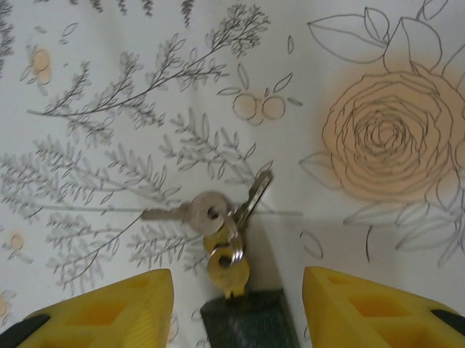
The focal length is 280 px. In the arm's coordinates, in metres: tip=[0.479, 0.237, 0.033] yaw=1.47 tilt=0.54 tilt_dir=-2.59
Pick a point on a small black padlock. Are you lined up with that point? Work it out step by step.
Small black padlock: pixel (256, 319)
Where the gripper would land: (247, 271)
Gap right in the picture: about 0.004 m
Gap up in the picture: about -0.015 m
Picture right, in the arm's axes = (cos(yaw), sin(yaw)) = (cos(1.47), sin(1.47)) = (0.101, 0.995)
Picture up, in the arm's axes = (-sin(yaw), cos(yaw)) = (-0.995, 0.101)
Move = gap right * picture right + gap up * picture up = 0.004 * (0.101, 0.995) + (-0.015) * (-0.995, 0.101) = (0.015, 0.002) m
Goal = tip + move = (0.479, 0.237) + (0.015, 0.002) = (0.494, 0.239) m
Distance to move = sqrt(0.015^2 + 0.002^2) = 0.015 m
Lined up (within 0.02 m)? 0.015 < 0.02, so yes
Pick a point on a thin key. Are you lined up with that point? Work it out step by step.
Thin key: pixel (264, 179)
Where the gripper would land: (247, 271)
Gap right in the picture: about 0.006 m
Gap up in the picture: about 0.034 m
Picture right, in the arm's axes = (cos(yaw), sin(yaw)) = (cos(1.47), sin(1.47)) = (0.101, 0.995)
Picture up, in the arm's axes = (-sin(yaw), cos(yaw)) = (-0.995, 0.101)
Move = gap right * picture right + gap up * picture up = 0.006 * (0.101, 0.995) + 0.034 * (-0.995, 0.101) = (-0.033, 0.009) m
Goal = tip + move = (0.479, 0.237) + (-0.033, 0.009) = (0.446, 0.246) m
Distance to move = sqrt((-0.033)^2 + 0.009^2) = 0.034 m
Lined up (within 0.02 m)? 0.034 >= 0.02, so no
